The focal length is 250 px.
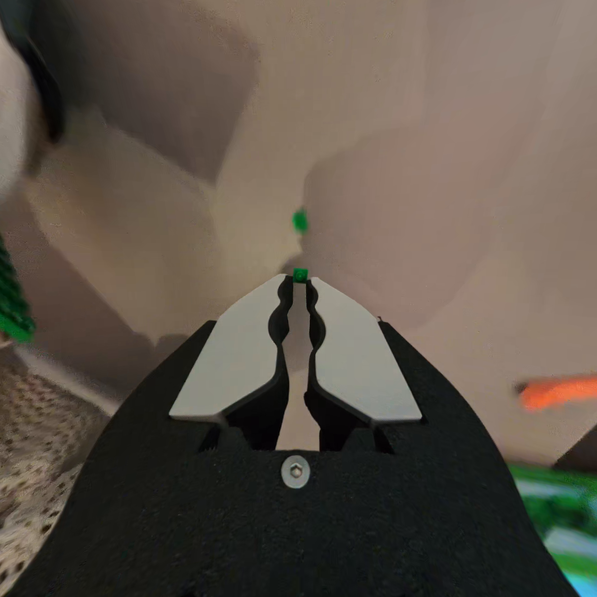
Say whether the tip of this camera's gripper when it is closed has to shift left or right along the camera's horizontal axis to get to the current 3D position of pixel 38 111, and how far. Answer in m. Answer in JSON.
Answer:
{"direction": "left", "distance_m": 0.104}

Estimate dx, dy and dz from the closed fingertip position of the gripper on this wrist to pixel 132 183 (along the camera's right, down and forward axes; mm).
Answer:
(-110, -66, 22)

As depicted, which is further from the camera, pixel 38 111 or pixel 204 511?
pixel 38 111

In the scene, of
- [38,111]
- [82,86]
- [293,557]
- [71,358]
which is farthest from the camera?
[71,358]

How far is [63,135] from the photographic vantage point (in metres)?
0.156

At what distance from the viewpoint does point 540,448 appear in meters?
0.234

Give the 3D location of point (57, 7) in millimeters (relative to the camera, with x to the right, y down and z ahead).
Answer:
(-121, -146, 126)

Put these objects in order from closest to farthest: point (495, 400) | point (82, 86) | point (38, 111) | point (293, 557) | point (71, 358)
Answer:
point (293, 557) < point (38, 111) < point (82, 86) < point (495, 400) < point (71, 358)

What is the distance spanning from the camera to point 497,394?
20.9 centimetres

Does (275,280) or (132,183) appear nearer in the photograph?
(275,280)

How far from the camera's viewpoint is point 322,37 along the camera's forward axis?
11.8 cm

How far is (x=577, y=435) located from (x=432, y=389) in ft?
0.887

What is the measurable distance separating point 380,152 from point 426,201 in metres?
0.039

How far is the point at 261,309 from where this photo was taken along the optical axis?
0.329ft

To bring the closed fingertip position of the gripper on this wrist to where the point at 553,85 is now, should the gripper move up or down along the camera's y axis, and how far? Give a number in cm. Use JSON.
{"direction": "up", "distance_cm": 8.7}

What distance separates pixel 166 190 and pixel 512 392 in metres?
0.303

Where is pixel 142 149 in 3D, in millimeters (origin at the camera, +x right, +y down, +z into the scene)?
(-96, -91, 154)

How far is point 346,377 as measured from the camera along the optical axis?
0.073m

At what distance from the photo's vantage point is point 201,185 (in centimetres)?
15.9

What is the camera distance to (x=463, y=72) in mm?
117

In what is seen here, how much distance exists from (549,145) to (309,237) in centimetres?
13.0

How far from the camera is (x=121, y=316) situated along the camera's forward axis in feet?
0.743

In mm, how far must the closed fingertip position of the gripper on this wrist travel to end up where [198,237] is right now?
85

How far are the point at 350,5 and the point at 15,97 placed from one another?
0.134 metres

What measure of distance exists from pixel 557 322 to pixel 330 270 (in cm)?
15.7

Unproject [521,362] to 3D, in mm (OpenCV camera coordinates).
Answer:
(169, 49, 190)

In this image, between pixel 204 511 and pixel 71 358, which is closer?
pixel 204 511
